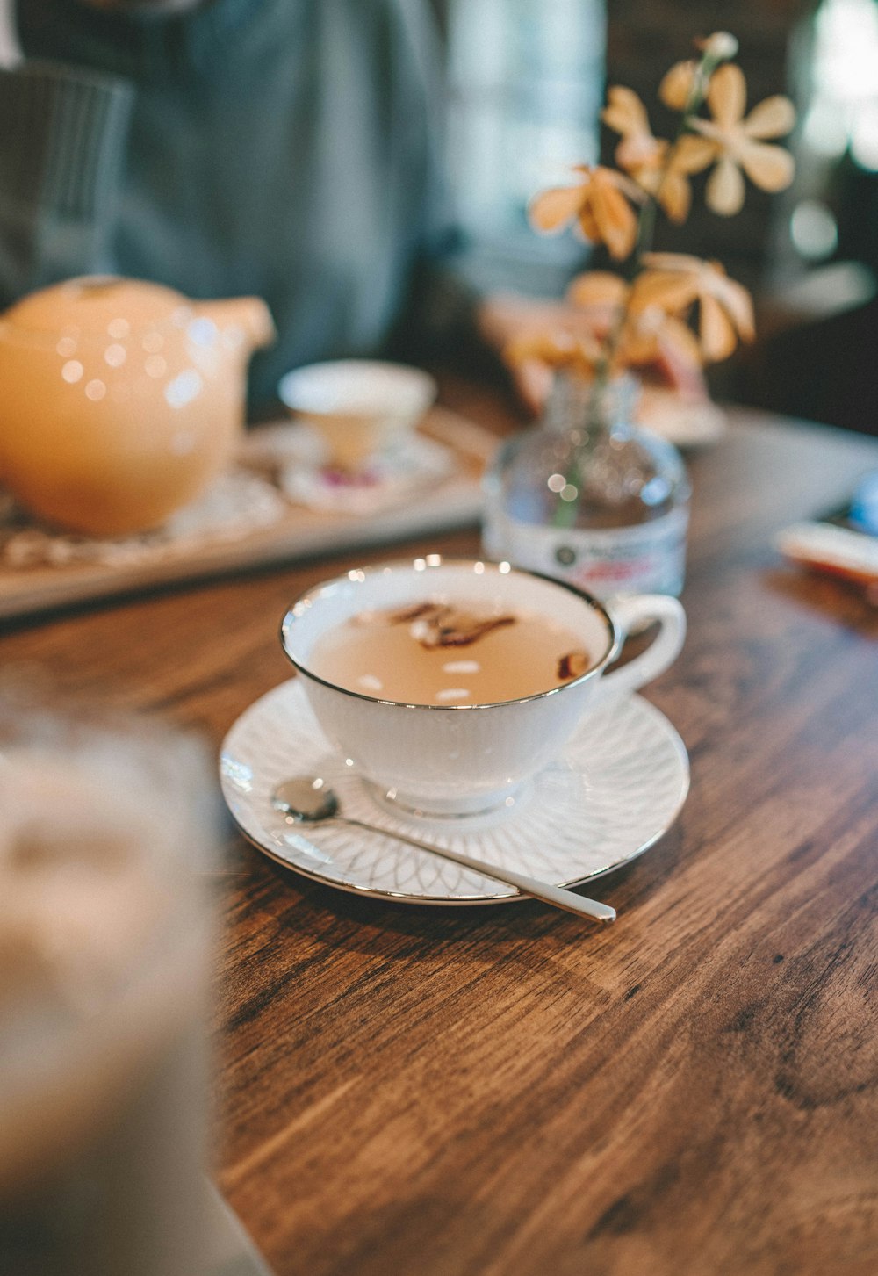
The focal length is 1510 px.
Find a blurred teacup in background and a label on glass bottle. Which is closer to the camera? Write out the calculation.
Blurred teacup in background: pixel (357, 406), depth ≈ 82.6 cm
Label on glass bottle: pixel (597, 554), depth ≈ 60.8 cm
Compare the depths: 60.8 < 82.6
Answer: label on glass bottle
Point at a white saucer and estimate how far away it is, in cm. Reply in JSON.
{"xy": [529, 839], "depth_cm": 46.7}
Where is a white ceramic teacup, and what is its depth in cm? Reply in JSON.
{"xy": [469, 731], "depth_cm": 44.0}
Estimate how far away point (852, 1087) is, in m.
0.40
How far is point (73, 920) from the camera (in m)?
0.27
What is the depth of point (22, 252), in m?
0.88
